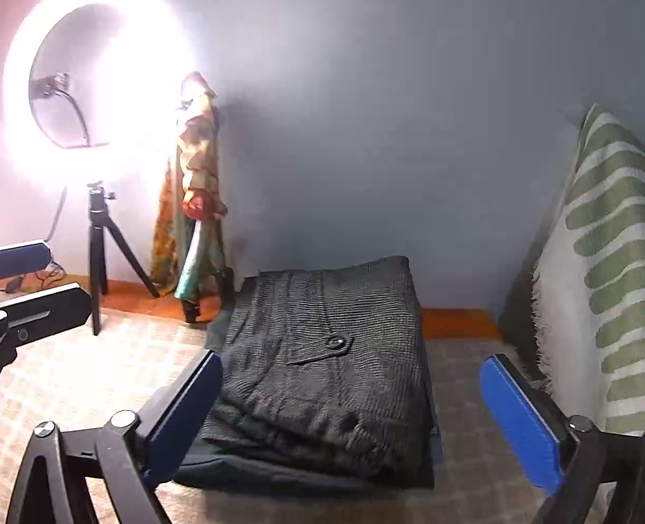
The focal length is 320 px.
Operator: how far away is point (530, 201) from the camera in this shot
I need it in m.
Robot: About 0.435 m
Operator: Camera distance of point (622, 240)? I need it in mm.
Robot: About 290 mm
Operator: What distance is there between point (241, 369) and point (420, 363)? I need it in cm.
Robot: About 15.8 cm
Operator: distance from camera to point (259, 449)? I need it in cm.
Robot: About 23.4 cm
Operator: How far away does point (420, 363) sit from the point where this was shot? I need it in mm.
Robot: About 255 mm
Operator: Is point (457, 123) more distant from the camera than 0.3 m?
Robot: Yep
